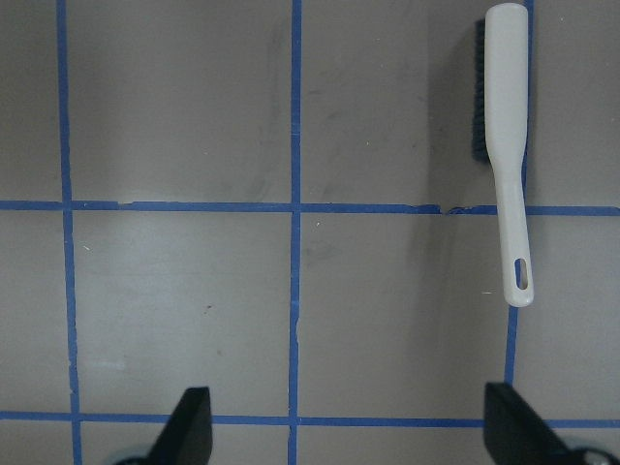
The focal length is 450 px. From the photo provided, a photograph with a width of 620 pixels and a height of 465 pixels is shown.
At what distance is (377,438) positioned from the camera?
504 millimetres

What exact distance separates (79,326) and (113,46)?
303 millimetres

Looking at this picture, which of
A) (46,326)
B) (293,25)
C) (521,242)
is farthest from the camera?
(46,326)

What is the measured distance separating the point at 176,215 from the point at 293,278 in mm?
142

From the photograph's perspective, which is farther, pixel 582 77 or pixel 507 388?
pixel 582 77

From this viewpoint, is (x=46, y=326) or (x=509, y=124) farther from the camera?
(x=46, y=326)

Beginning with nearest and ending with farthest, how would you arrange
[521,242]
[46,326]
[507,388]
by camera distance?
[507,388] → [521,242] → [46,326]

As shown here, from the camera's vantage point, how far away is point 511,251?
15.78 inches

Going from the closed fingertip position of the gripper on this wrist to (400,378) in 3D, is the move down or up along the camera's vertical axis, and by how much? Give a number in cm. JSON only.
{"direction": "down", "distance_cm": 10.5}

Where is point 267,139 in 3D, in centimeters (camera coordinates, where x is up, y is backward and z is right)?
(9.4, -47.2, -5.0)

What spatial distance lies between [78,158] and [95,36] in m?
0.13

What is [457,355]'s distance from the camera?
494 mm

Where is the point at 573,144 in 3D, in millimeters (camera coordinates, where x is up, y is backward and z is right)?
(89, -471, 272)

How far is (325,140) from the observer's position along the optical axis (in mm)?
472

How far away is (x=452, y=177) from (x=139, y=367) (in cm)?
40.1

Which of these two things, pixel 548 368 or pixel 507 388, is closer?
pixel 507 388

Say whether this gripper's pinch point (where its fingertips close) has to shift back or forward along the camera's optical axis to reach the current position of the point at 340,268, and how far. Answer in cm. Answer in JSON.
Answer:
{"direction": "forward", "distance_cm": 32.5}

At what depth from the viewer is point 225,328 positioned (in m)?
0.49

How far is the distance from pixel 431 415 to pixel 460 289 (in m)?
0.15

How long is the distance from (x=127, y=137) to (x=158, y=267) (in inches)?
5.61

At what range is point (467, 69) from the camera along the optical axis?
0.46 m

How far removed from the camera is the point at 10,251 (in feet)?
1.59

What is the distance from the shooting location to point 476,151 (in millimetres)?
472

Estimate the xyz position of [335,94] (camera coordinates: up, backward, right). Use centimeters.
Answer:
(14.1, -46.7, 2.1)

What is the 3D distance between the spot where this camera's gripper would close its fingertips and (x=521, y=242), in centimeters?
30.3

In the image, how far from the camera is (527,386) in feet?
1.63

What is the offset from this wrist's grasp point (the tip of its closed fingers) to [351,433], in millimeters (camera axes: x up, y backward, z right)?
(-170, -344, 29)
